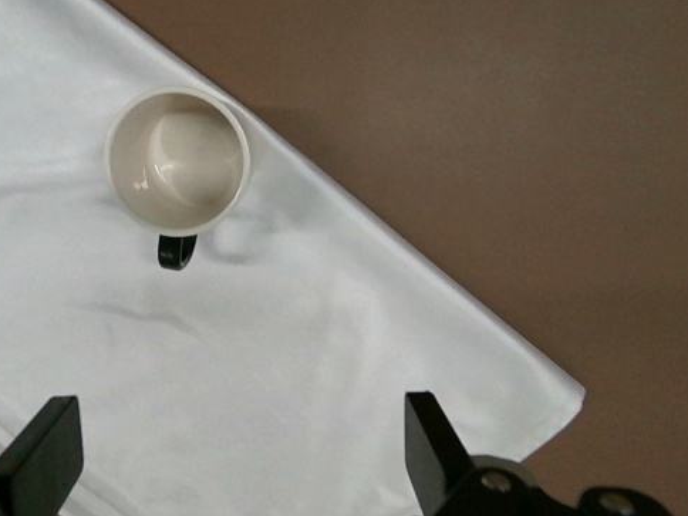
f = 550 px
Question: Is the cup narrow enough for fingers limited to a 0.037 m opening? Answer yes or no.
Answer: no

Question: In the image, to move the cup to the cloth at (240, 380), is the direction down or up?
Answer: down

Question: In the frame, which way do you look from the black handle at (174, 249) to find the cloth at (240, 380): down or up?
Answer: down

